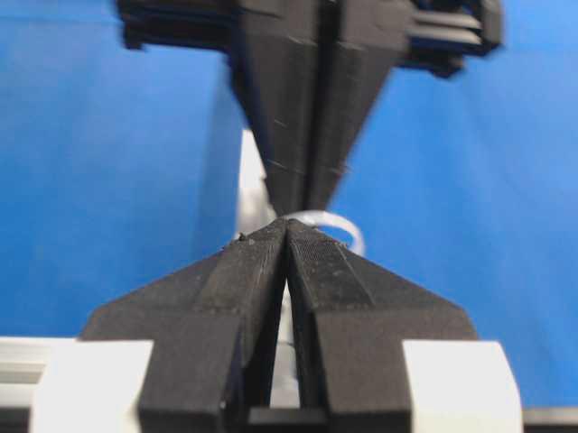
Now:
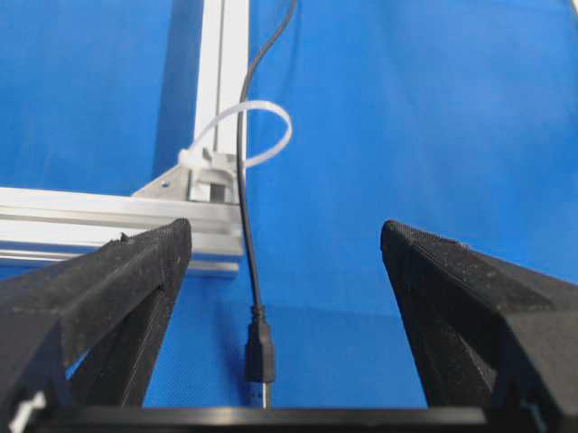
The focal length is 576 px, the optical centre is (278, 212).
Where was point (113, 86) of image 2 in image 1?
[142, 188]
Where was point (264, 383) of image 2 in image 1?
out of view
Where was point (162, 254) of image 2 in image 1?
on the gripper
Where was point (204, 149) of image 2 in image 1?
hidden
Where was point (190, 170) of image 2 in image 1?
hidden
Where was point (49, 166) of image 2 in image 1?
[62, 296]
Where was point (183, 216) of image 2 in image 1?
hidden
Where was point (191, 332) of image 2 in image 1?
out of view
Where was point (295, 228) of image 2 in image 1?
hidden
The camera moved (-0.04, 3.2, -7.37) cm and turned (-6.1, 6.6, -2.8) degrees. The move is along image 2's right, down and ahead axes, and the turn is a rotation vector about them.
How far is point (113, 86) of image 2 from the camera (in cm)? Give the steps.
Same point in image 1: (142, 188)
Lens distortion: small
With the camera's turn undone = (142, 188) rotated by (6.1, -6.6, 2.8) degrees = (71, 115)
Disparity in x = 71 - 113 = -42 px
Pixels from centre = 71 - 278 = -207 px
Depth = (focal length × move right - pixels from centre × move ahead) / disparity = (576 × (-0.04) - (-207) × (-7.37)) / (-42) = (-23.04 - 1525.59) / (-42) = -1548.63 / (-42) = 36.9 cm
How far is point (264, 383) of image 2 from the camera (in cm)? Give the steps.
Same point in image 1: out of view, so can't triangulate
Estimated depth ≈ 27.5 cm
